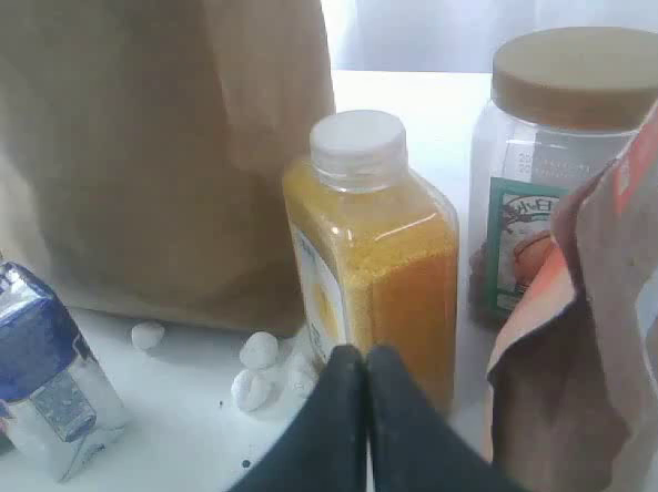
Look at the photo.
Question: sideways move needed to align with the yellow-grain bottle at column 373, row 248?
Answer: 0.7 centimetres right

Question: In this picture, the small blue-white carton at column 46, row 381 is left of the gripper or right?
Answer: left

Question: What is the gold-lidded jar at column 578, row 145's position relative to the fingertips, in the tool frame?
Answer: 10.1 centimetres right, then 2.8 centimetres up, then 14.5 centimetres forward

Question: Compute the distance along the gripper's forward axis from the finger tips to the yellow-grain bottle at column 373, row 248.
Answer: 10.0 centimetres

